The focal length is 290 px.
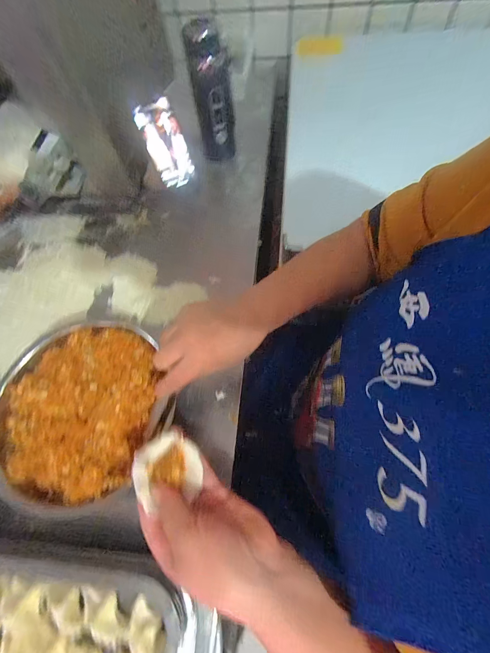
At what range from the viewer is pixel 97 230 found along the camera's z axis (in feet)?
2.029

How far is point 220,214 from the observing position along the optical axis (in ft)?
2.040

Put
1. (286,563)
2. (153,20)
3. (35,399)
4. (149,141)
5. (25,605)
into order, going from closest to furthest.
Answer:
(286,563)
(25,605)
(35,399)
(149,141)
(153,20)

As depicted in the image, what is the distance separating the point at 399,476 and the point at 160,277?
471 millimetres

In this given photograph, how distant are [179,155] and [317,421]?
539 mm

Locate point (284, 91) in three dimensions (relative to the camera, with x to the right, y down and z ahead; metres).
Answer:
(0.113, -0.668, 0.825)

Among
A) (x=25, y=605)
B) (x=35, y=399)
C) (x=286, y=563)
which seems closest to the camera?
(x=286, y=563)

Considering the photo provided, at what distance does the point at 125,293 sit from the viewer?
514mm

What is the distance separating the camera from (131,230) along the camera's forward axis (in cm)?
60.7

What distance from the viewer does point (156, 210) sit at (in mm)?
591

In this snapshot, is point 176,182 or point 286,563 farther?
point 176,182

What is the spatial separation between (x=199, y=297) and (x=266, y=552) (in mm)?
370

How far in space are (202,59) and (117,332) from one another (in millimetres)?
491

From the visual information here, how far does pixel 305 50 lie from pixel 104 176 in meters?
0.522

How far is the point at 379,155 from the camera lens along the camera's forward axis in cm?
101.5

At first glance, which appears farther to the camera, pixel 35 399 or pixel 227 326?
pixel 35 399

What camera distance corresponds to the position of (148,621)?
257 mm

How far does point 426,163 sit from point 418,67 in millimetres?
374

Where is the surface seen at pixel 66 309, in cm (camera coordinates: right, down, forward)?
(-33.0, -3.1, 53.5)

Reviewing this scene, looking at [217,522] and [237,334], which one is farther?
[237,334]

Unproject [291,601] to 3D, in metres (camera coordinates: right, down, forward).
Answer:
(0.034, 0.201, 0.212)

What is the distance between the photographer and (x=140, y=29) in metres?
0.699

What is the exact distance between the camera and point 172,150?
0.556 meters
